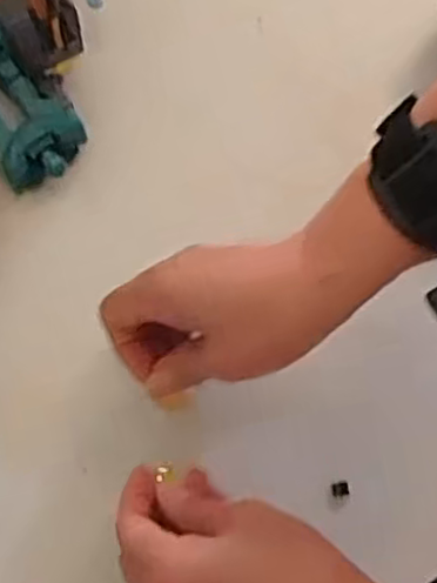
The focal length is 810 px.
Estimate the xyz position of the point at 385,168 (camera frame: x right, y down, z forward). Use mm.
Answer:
(64, -47, 325)

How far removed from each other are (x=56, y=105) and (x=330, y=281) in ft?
0.755

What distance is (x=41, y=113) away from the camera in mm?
487

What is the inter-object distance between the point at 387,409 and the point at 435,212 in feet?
0.650

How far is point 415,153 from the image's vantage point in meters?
0.317

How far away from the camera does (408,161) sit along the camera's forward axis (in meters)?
0.318

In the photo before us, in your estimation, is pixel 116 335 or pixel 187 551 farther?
pixel 116 335

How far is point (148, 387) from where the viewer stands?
1.345 feet

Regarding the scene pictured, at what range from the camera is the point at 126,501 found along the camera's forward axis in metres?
0.378

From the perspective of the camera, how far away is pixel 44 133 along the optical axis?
479mm

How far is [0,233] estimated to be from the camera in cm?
49.0

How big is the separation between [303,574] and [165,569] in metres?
0.059

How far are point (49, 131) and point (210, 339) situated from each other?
190 millimetres

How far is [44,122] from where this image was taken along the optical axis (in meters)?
0.482

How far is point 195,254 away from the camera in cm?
38.5

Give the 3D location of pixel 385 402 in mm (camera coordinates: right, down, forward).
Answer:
(101, 68, 494)

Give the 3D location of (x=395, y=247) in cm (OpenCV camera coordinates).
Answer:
(7.1, -1.7, 33.6)

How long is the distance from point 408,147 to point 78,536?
0.272 m

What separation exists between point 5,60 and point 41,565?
11.76 inches
